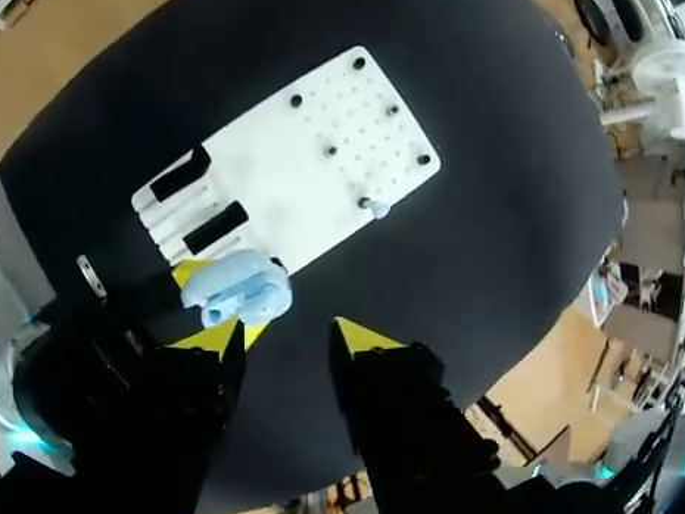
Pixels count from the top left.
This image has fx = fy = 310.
1. If you measured straight from point (338, 298) to point (455, 100) with a ruler, what would you get (m)?
0.263
2. Report the depth value at point (486, 339). [m]
0.390
3. Work out how far point (455, 100) is from the camera's viewpoint. [m]
0.317
4. How far is point (355, 134) from where the picture was taken (m)?
0.296
5. Point (145, 21) and point (355, 134): distance (m)?
0.284
6. Estimate how far from the lens point (404, 59) is. [m]
0.295
7. I want to know how far point (100, 205) is from the camera. [m]
0.259
8. How far is point (100, 205) to point (486, 339) (m)?
0.504
